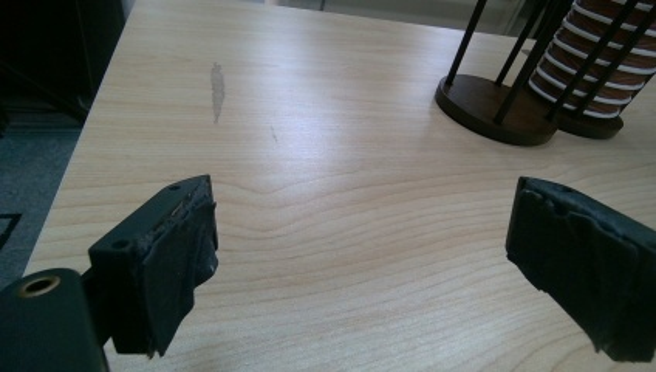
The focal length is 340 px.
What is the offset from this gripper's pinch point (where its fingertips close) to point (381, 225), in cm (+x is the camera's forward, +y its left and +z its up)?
(6.2, -1.8, -1.3)

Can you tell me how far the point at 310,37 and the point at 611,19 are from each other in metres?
0.270

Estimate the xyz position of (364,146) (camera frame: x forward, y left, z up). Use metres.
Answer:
(0.228, -0.024, 0.027)

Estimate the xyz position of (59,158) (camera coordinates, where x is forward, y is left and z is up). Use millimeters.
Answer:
(1071, 864, 88)

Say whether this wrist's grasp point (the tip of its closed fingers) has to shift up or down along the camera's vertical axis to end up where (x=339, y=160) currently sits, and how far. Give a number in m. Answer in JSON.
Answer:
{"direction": "up", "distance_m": 0.024}

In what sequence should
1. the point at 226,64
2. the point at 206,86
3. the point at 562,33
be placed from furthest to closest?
1. the point at 562,33
2. the point at 226,64
3. the point at 206,86

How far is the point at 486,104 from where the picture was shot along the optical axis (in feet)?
0.961

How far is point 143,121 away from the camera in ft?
0.666

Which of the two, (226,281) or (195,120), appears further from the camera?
(195,120)

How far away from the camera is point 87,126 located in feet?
0.625

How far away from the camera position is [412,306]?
0.143 metres

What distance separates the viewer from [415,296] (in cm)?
14.7

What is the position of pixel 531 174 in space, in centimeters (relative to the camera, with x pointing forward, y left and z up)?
(24.3, -14.8, 0.9)

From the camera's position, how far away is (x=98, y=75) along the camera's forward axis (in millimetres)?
1216

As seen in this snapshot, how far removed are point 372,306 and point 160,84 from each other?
209 mm

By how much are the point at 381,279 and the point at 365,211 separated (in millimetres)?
42

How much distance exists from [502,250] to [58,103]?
4.754 feet

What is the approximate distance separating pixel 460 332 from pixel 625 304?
0.084m

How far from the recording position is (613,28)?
0.247 m

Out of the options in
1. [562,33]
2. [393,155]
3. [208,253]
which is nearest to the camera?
[208,253]

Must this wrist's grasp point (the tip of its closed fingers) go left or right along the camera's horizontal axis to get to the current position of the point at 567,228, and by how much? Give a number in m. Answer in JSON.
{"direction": "right", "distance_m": 0.044}

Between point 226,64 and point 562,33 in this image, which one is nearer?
point 226,64

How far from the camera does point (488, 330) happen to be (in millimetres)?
140

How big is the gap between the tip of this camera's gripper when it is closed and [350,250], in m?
0.051

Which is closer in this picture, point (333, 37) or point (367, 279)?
point (367, 279)

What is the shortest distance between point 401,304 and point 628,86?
0.994 feet

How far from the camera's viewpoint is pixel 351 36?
405mm
